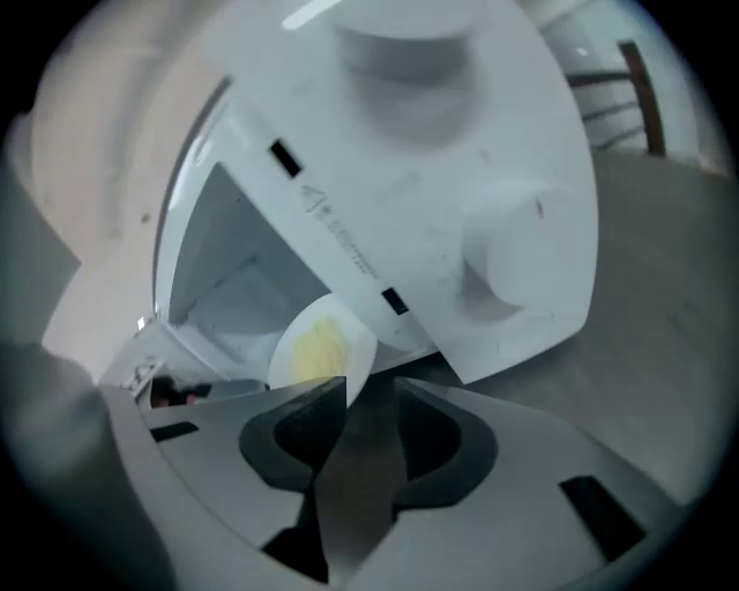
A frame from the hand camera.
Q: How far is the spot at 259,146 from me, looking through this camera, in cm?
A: 6.7 cm
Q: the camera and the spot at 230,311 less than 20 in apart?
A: yes
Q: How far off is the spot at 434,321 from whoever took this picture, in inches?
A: 3.5 in
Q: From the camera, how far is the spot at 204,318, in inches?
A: 9.9 in
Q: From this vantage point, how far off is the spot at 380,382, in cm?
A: 17.7 cm
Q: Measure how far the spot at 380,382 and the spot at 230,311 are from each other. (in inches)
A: 13.1 in
